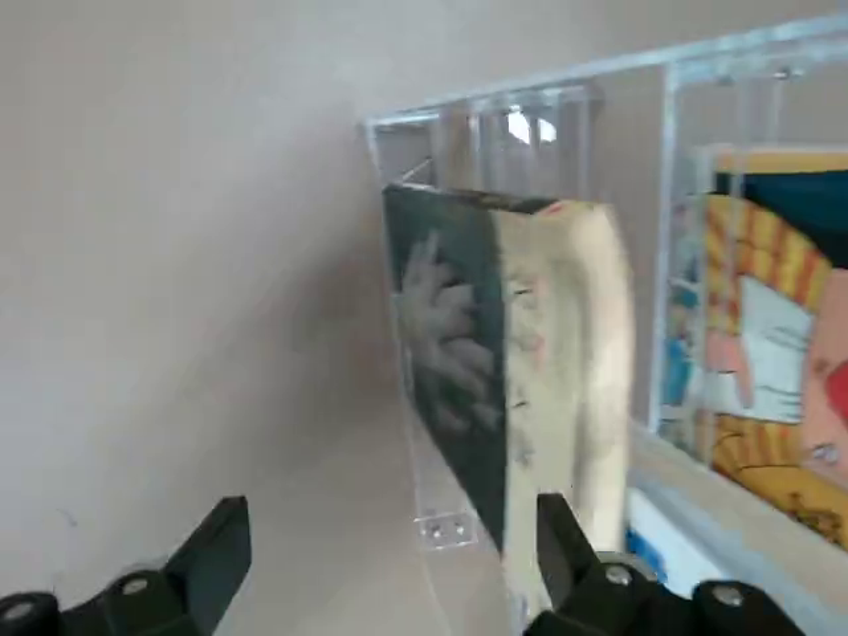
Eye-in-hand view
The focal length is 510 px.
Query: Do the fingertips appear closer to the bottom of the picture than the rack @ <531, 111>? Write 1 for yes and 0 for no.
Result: 1.
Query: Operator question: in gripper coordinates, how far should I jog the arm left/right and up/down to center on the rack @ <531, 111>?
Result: Right 0.076 metres, up 0.167 metres.
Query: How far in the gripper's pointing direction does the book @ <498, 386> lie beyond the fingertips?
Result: Around 0.061 metres.
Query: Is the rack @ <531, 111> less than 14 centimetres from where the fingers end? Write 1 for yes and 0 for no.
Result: 0
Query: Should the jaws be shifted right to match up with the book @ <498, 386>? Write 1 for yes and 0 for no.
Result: 1
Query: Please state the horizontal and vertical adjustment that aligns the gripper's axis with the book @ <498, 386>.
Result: Right 0.039 metres, up 0.020 metres.
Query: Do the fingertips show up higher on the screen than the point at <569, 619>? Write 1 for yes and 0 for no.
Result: 1.
